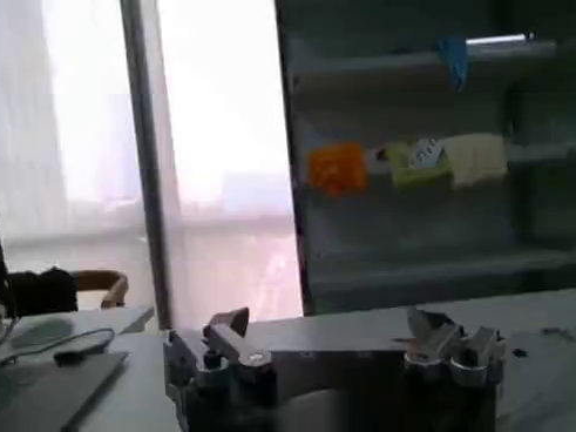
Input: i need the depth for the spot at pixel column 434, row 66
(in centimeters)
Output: Approx. 127.2 cm.
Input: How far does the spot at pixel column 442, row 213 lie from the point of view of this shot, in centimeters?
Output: Approx. 158.9 cm.
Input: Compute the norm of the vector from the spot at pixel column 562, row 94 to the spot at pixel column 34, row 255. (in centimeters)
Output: Approx. 234.0 cm.
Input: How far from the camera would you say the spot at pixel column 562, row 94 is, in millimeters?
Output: Approx. 1250 mm.
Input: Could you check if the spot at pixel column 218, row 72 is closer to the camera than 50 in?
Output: No.
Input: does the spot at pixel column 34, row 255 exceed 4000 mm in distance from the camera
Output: No.
